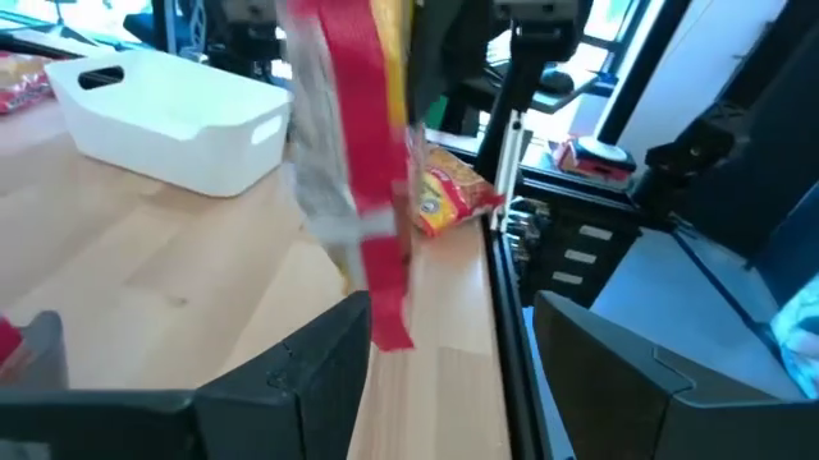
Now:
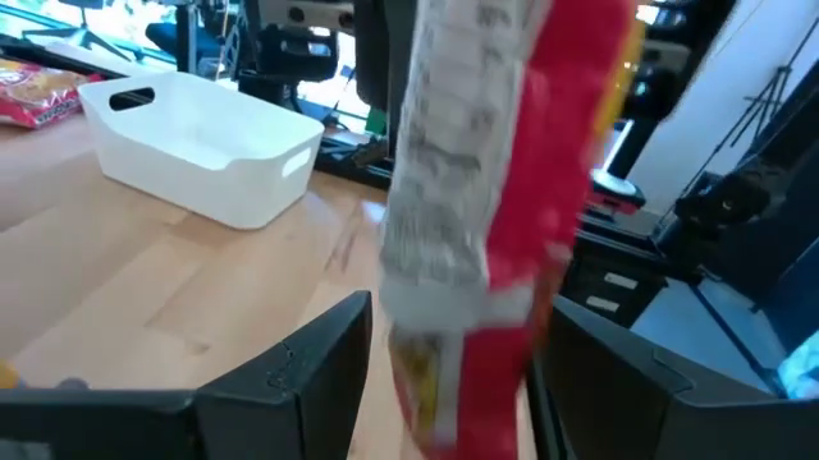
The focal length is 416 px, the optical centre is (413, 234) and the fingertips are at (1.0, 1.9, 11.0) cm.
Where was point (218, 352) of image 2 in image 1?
[197, 305]
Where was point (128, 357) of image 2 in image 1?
[112, 310]
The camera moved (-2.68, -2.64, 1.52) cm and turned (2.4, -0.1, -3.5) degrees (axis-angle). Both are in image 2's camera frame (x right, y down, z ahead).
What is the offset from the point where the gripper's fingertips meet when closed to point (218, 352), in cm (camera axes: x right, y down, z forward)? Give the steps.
Match in image 1: (197, 305)
Lens distortion: small
Corrected for the turn = (197, 305) rotated by (-2.4, 0.1, 3.5) degrees = (192, 310)
Shift in y = 310 − 352 = -42 px
Pixels from centre = 310 − 234 = 76 px
Depth = (focal length × move down − pixels from centre × move ahead) ÷ shift = (416 × (-2.64) − 76 × 1.52) ÷ (-42) = (-1098.24 − 115.52) ÷ (-42) = -1213.76 ÷ (-42) = 28.9 cm
Right of the camera = (x − centre x) × depth ÷ focal length = (218 − 413) × 28.9 ÷ 416 = -13.5 cm
Down from the camera = (y − centre y) × depth ÷ focal length = (352 − 234) × 28.9 ÷ 416 = 8.2 cm
From the fingertips = (right, down, depth) − fingertips = (-13.5, 8.2, 28.9) − (1.0, 1.9, 11.0) = (-14.5, 6.3, 17.9) cm
Would closing now pinch that exact spot? no
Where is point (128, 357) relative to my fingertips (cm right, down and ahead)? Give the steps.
Match in image 1: (112, 310)
Lens distortion: small
Corrected for the turn = (112, 310) rotated by (-2.4, 0.1, 3.5) degrees = (106, 309)
Shift in y = 309 − 357 = -48 px
Pixels from centre = 309 − 234 = 75 px
Depth = (focal length × move down − pixels from centre × move ahead) ÷ shift = (416 × (-2.64) − 75 × 1.52) ÷ (-48) = (-1098.24 − 114) ÷ (-48) = -1212.24 ÷ (-48) = 25.3 cm
Right of the camera ≈ -17.6 cm
Down from the camera ≈ 7.6 cm
From the fingertips = (right, down, depth) − fingertips = (-17.6, 7.6, 25.3) − (1.0, 1.9, 11.0) = (-18.6, 5.7, 14.3) cm
Would closing now pinch that exact spot? no
